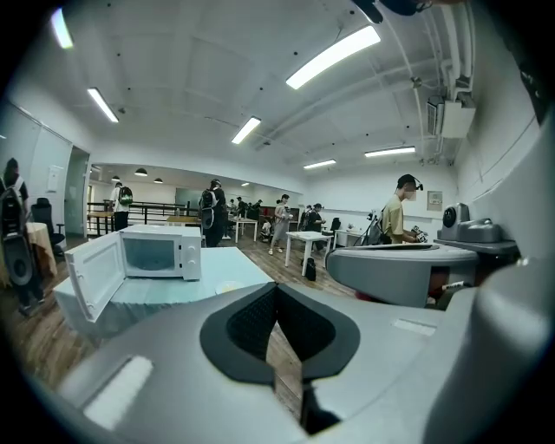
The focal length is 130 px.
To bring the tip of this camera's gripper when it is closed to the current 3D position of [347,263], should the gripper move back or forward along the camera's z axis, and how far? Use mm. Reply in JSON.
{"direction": "back", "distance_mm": 32}

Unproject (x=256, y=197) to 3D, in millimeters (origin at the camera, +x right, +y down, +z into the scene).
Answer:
(-939, -1030, 6071)

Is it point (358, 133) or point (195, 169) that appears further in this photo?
point (195, 169)

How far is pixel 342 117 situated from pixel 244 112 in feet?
7.604

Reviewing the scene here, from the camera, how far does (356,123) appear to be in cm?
235.7

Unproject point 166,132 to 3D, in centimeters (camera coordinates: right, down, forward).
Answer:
(-312.4, -249.0, 266.8)

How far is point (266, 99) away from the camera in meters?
2.236

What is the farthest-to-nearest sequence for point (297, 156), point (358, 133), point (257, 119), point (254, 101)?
point (297, 156) → point (358, 133) → point (254, 101) → point (257, 119)

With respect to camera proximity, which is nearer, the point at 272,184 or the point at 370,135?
the point at 370,135

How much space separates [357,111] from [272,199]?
15.566 ft

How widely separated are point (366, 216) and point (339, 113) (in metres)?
3.386

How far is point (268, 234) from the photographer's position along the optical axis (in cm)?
478.4

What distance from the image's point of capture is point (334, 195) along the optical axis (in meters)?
4.961

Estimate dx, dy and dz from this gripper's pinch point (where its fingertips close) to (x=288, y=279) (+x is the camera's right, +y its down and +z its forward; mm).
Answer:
(205, 1012, 2055)

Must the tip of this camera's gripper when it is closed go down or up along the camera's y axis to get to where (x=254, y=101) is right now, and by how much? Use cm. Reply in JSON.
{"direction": "up", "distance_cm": 268.4}

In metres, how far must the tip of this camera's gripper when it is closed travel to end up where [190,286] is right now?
0.689

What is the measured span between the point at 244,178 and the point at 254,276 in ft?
13.551

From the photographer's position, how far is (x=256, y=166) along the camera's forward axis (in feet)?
14.972

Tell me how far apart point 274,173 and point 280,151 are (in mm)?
902

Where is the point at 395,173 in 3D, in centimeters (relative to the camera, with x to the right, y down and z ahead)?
(384.4, -149.4, 324.0)

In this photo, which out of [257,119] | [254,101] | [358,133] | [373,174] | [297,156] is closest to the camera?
[257,119]

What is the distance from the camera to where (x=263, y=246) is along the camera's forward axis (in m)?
3.983

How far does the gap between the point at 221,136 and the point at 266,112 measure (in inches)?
72.86

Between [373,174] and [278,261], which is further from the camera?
[373,174]

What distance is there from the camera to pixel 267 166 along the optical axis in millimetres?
4815

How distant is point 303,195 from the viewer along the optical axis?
6125 mm

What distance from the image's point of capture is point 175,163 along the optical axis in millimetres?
3031
